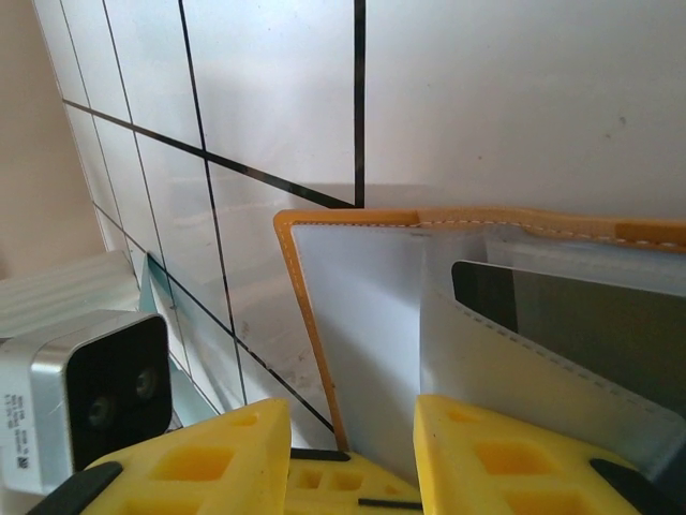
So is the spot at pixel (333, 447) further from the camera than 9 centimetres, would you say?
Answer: Yes.
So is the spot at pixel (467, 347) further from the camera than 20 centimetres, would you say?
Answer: No.
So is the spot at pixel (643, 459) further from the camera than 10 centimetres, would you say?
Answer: No.
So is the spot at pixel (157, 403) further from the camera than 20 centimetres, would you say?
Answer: No.
